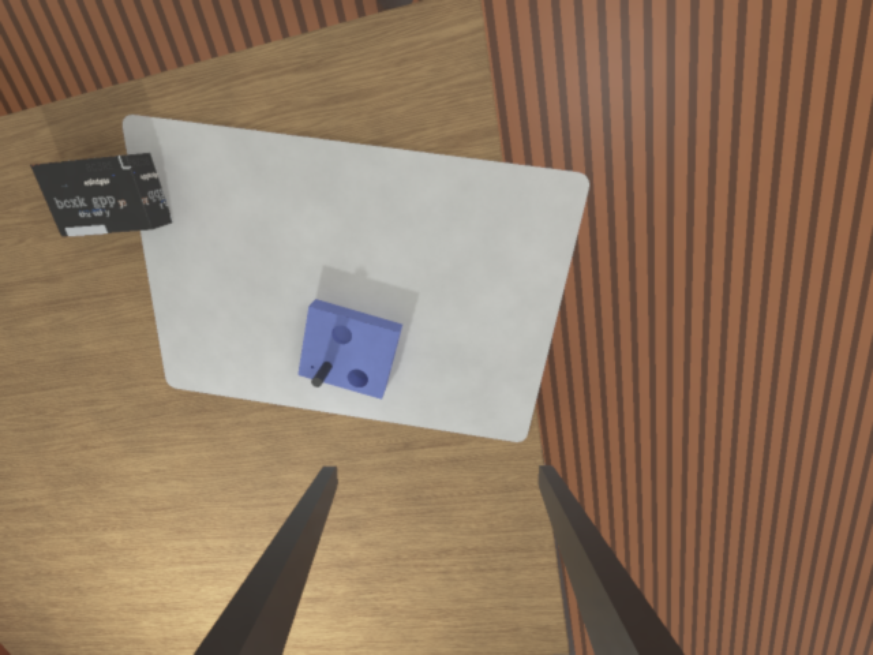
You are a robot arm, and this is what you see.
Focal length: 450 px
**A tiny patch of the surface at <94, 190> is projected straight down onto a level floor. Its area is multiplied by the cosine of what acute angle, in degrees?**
0

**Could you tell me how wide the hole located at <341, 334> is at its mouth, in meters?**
0.026

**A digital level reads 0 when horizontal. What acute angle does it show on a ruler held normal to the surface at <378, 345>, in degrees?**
90

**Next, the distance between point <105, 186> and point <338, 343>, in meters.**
0.306

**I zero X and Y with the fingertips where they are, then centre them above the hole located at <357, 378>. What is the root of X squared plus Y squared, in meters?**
0.244

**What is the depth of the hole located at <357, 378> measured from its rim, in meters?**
0.023

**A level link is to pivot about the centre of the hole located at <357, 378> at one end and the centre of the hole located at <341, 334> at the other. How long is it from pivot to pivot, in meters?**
0.064

